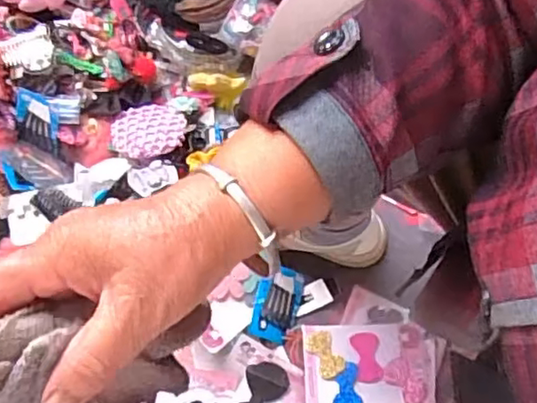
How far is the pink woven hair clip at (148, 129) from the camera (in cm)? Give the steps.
Edge pixels: (110, 131), (187, 131)
Actual size ≈ 10.4 cm
Apparent size = 187 − 110 = 77 px
Focal length ≈ 610 px
Depth = focal length × actual size / apparent size = 610 × 10.4 / 77 = 82.4 cm
